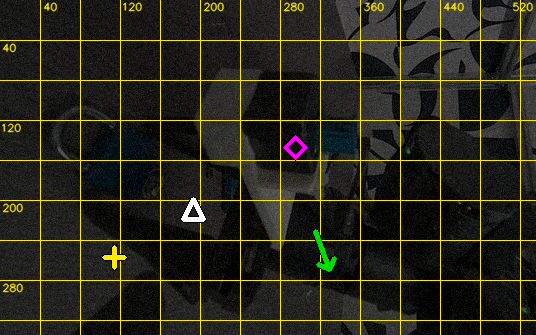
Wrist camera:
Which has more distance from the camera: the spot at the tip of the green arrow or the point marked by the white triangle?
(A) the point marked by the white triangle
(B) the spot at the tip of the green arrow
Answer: A
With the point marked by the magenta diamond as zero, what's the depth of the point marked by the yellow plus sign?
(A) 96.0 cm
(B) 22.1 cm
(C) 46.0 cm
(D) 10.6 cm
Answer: D
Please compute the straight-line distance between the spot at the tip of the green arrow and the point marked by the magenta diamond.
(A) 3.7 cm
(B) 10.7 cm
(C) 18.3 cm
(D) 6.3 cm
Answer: B
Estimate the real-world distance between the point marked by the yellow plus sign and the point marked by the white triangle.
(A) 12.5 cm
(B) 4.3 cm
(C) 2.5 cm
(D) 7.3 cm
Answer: D
